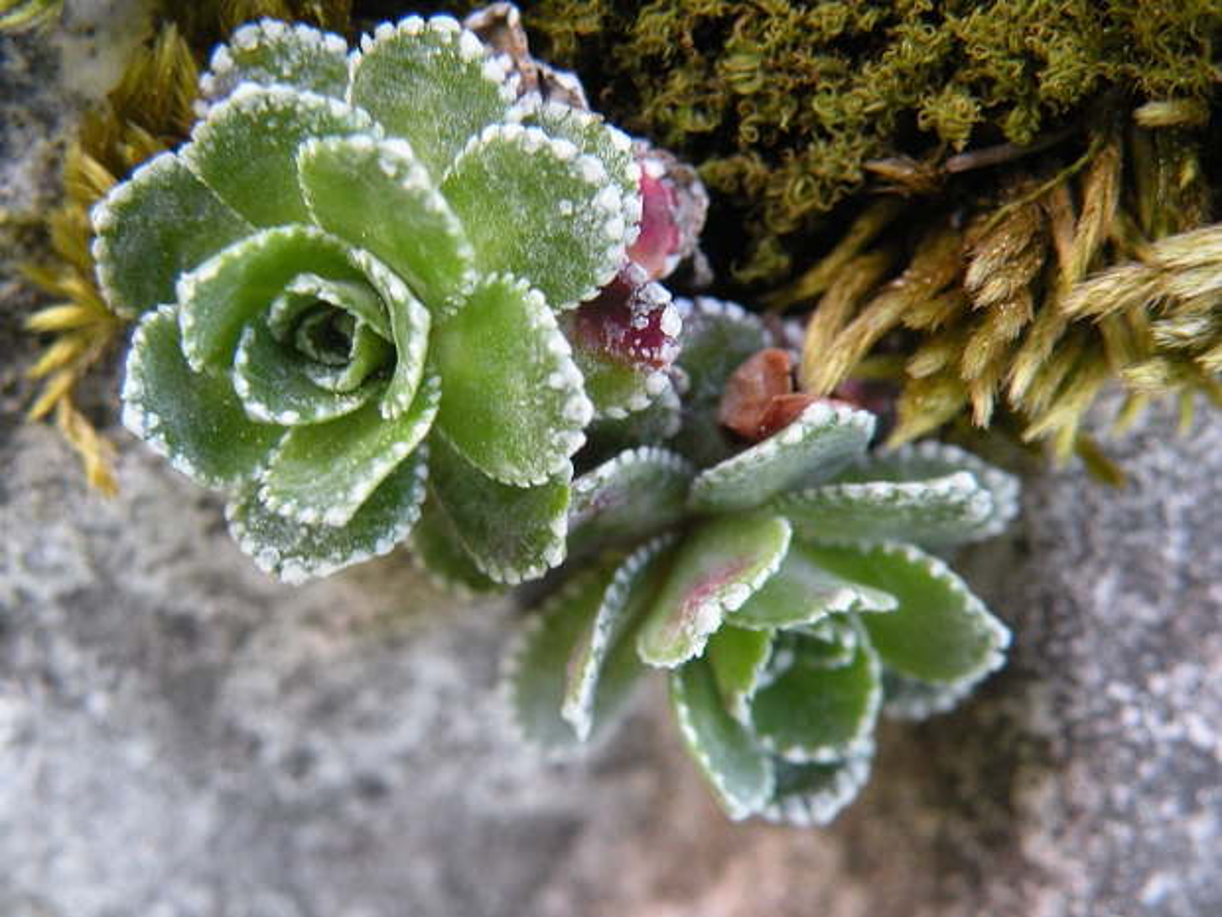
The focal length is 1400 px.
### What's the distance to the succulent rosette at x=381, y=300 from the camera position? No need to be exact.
65mm

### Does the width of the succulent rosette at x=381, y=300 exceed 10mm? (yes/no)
Yes

